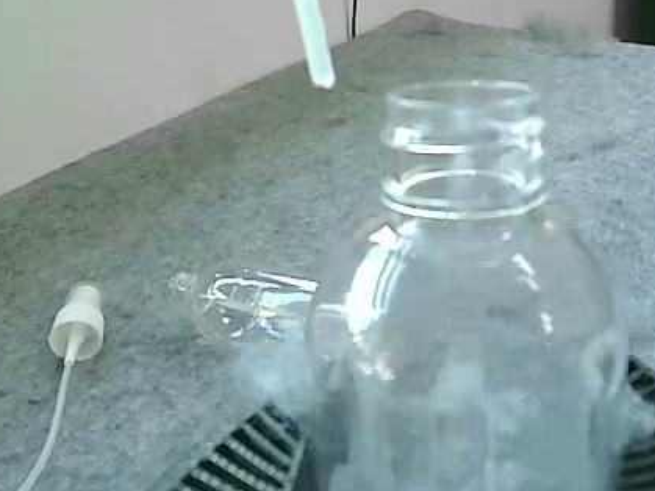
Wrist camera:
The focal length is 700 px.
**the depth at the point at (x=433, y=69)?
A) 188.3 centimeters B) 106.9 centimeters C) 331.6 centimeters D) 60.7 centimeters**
D)

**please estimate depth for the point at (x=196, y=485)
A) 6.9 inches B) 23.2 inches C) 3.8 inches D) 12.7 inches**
C)

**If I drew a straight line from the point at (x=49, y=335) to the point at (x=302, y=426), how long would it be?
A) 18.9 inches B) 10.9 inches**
B)

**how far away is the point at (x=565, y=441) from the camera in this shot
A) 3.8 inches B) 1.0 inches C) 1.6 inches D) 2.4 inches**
A)

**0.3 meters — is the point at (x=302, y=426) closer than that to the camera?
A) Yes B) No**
A)

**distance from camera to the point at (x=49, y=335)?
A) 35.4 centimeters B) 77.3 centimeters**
A)

